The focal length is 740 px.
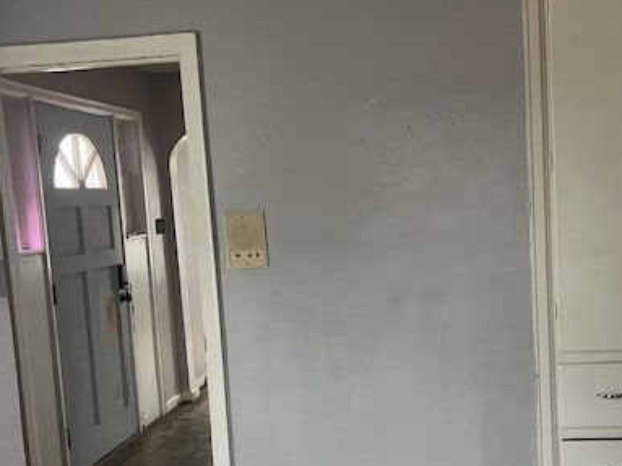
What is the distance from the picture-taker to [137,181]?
514 centimetres

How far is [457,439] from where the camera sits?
2582 mm

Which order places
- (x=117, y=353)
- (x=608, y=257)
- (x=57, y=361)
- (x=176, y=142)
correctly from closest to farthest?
(x=608, y=257) < (x=57, y=361) < (x=117, y=353) < (x=176, y=142)

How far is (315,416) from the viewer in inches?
106

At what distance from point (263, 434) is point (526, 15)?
1.73 meters

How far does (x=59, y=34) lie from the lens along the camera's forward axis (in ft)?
9.16

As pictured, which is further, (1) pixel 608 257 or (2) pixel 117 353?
(2) pixel 117 353

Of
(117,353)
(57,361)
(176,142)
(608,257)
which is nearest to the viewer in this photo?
(608,257)

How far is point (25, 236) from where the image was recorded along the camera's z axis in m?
3.78

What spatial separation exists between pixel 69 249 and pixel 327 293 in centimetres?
203

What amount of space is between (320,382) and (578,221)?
3.51 ft

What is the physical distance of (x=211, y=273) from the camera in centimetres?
272

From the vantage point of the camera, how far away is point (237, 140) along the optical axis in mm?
2684

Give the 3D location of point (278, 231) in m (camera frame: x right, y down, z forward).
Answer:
(-0.11, 0.00, 2.68)

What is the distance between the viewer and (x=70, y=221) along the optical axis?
4199 millimetres

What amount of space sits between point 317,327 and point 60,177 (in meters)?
2.11

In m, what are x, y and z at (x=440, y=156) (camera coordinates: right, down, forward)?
(0.45, -0.26, 2.56)

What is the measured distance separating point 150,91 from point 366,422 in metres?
3.48

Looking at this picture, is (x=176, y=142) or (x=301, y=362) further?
(x=176, y=142)

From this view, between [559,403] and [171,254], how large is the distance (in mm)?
3643

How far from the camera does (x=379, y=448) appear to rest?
264 centimetres

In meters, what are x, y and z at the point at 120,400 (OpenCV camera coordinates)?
(-1.17, 1.04, 4.58)
